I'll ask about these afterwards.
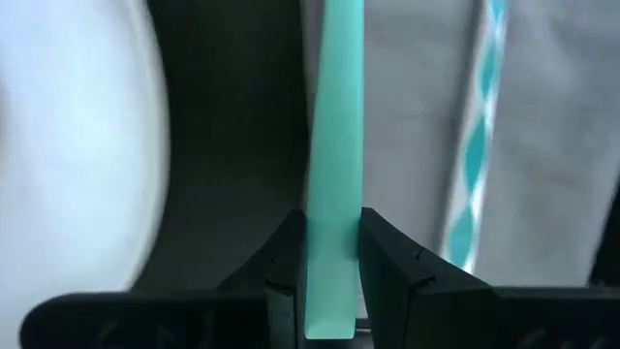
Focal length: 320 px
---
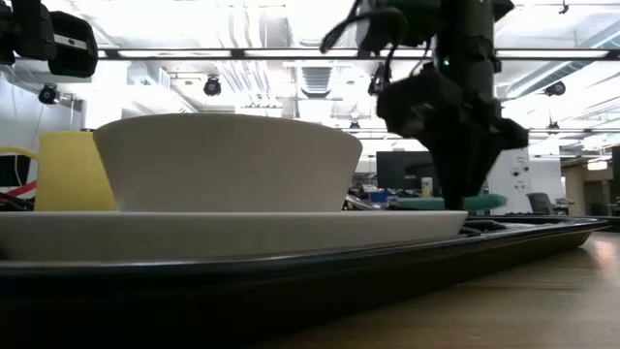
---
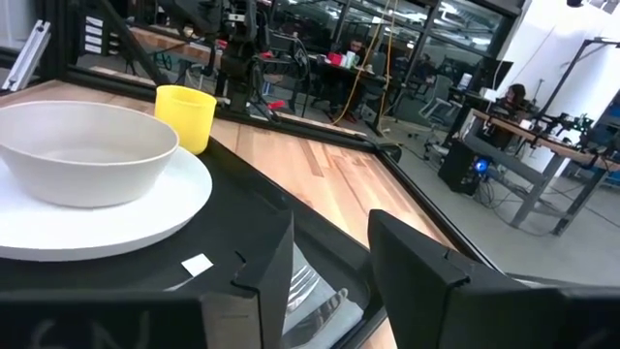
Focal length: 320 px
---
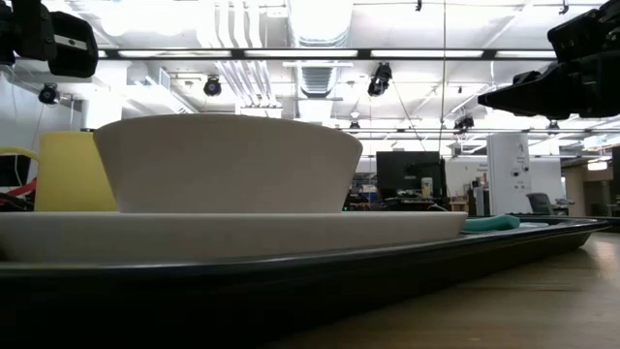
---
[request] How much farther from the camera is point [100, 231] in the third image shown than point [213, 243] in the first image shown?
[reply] 13.9 centimeters
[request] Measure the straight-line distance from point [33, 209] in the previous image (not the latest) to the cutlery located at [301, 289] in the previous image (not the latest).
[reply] 27.1 centimeters
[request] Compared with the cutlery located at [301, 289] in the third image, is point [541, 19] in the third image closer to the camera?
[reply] no
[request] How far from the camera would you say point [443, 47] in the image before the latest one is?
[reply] 445.1 centimeters
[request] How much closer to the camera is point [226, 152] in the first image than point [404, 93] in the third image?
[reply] 447.7 centimeters
